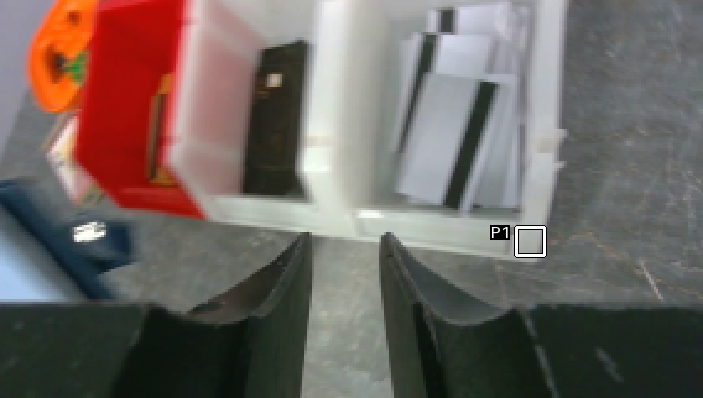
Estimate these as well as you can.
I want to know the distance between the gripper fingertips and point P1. around 0.105 m
